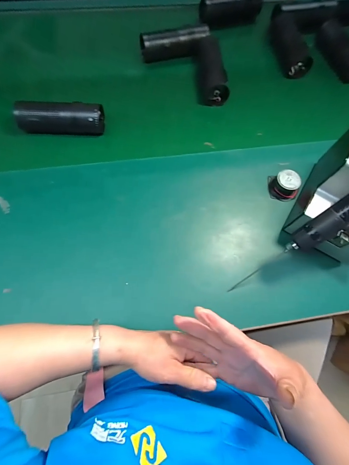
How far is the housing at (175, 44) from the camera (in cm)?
58.3
